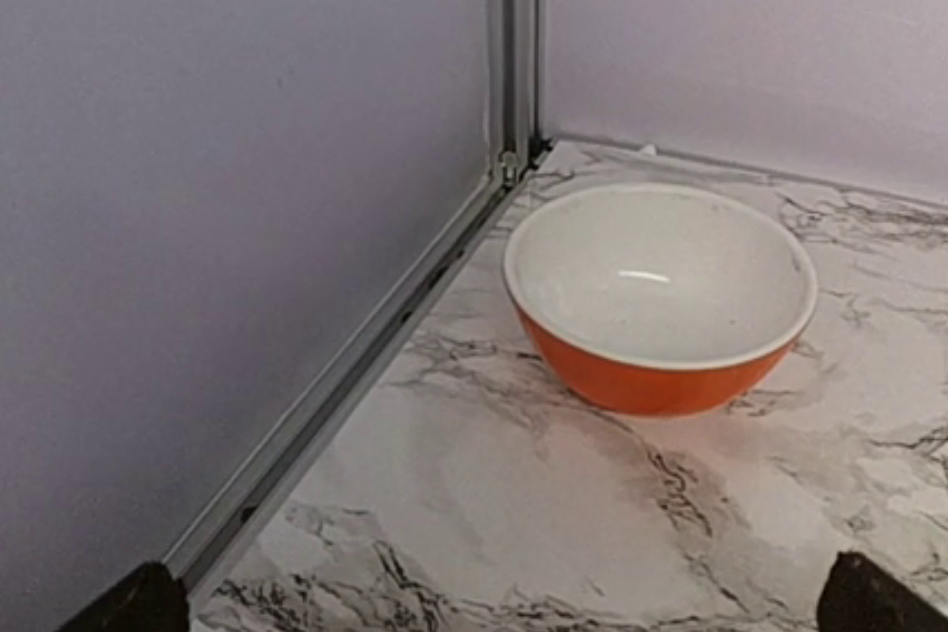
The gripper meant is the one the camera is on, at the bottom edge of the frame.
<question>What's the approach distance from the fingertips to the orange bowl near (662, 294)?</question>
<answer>20.9 centimetres</answer>
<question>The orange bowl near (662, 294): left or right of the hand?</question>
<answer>right</answer>
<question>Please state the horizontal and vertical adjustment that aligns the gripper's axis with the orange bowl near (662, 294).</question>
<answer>7.0 centimetres to the right; 7.2 centimetres down</answer>
